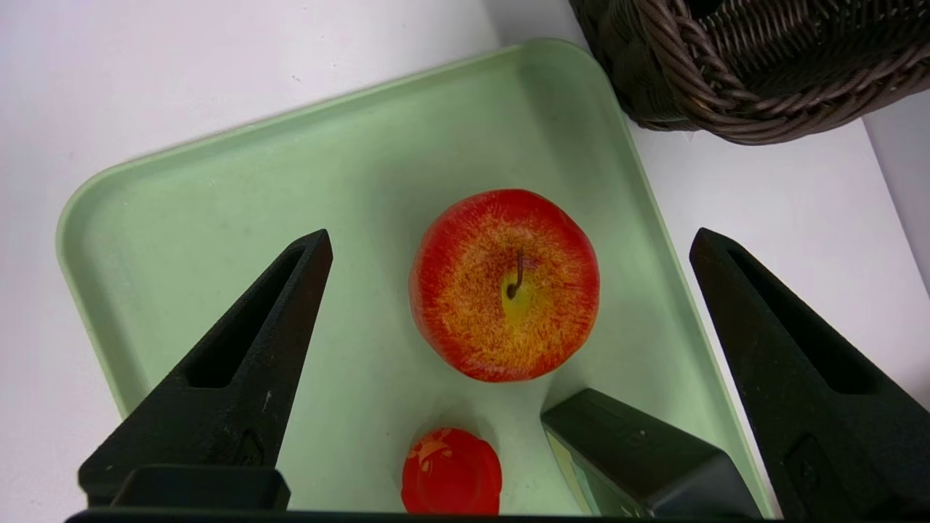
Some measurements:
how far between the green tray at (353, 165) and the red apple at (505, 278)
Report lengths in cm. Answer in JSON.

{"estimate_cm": 10.3}

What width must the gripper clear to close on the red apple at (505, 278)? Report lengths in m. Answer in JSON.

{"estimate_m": 0.072}

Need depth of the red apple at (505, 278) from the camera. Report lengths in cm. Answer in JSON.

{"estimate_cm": 17.6}

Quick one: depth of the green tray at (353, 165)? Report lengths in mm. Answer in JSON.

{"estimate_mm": 230}

